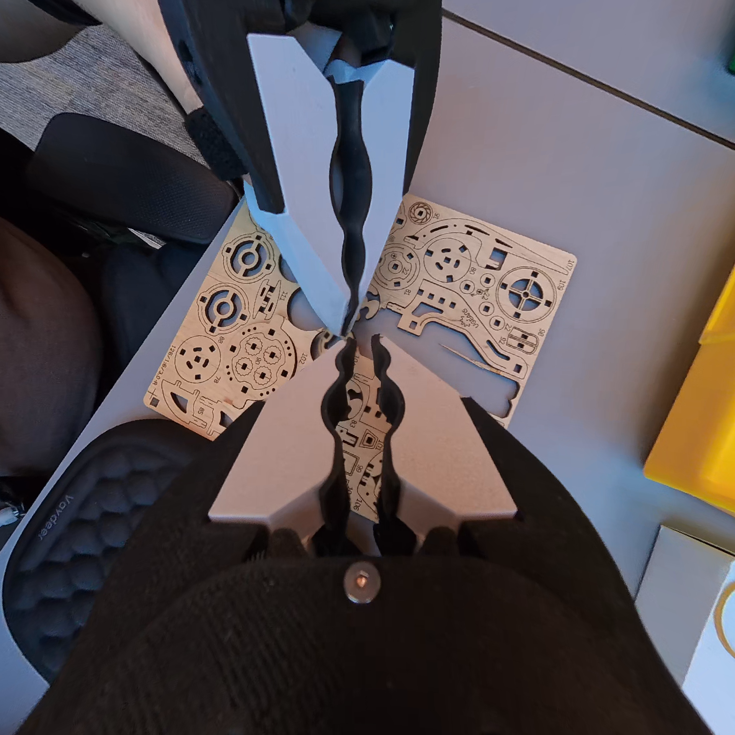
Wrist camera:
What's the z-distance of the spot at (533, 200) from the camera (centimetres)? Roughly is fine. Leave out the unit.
17
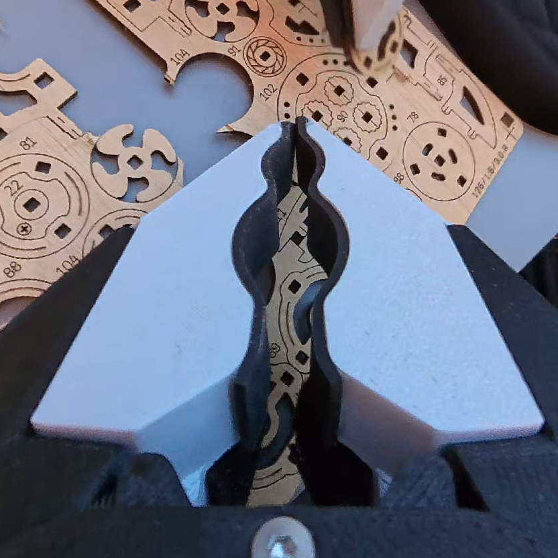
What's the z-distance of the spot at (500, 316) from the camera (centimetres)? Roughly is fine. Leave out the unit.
8
